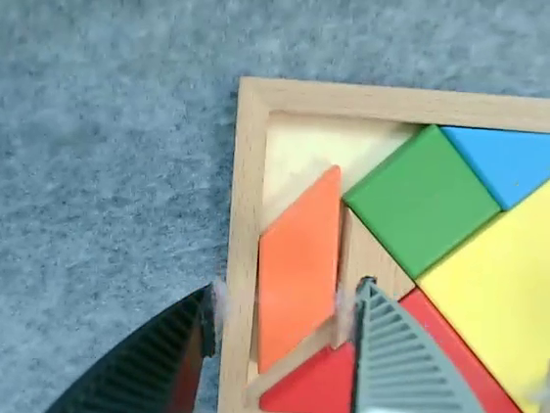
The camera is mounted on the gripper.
spatial distance the yellow triangle at (x=490, y=292) to the orange parallelogram at (x=297, y=267):
2.5 in
measured distance the green square at (x=417, y=198) to the red triangle at (x=320, y=385):
2.8 in
true width of the green square at (x=417, y=198):
1.4 in
